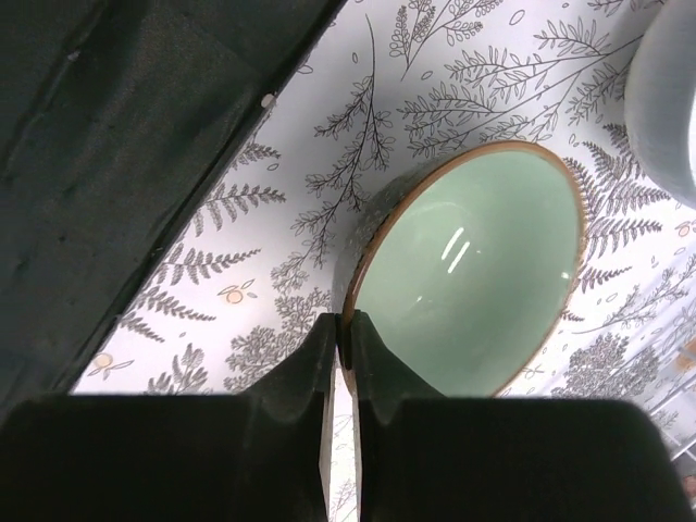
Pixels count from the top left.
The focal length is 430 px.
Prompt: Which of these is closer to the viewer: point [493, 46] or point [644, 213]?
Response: point [493, 46]

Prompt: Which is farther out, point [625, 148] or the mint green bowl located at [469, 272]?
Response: point [625, 148]

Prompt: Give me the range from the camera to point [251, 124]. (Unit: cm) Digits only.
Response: 18.3

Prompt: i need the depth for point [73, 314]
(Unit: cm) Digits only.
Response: 20.1

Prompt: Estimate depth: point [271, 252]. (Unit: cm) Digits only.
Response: 20.9

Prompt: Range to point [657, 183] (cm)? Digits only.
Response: 19.7

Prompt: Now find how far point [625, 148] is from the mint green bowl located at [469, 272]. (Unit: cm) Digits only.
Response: 12.4

